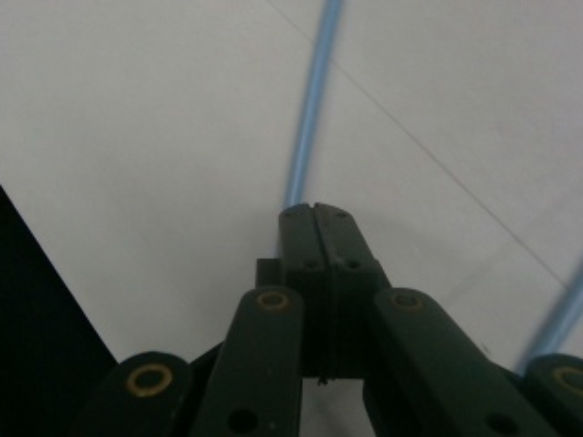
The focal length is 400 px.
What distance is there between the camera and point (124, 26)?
135 mm

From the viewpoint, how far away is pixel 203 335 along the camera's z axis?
11.5 cm

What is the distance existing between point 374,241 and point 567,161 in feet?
0.178

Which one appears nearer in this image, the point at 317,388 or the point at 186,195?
the point at 317,388

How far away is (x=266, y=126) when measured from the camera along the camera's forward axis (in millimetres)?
121

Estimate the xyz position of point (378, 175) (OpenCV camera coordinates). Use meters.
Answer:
(0.024, -0.012, 0.113)

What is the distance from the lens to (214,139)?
0.123 metres

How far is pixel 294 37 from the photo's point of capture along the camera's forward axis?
12.4cm

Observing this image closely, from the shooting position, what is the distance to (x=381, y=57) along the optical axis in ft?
0.388

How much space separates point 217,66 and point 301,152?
41 millimetres

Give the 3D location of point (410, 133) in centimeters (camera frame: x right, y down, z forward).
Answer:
(3.4, -2.4, 11.4)

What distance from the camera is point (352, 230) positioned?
85 mm

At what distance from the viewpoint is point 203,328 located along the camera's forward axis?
115 mm

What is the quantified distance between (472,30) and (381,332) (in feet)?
0.317

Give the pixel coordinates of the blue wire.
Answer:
(312, 110)

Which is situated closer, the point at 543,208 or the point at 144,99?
the point at 543,208
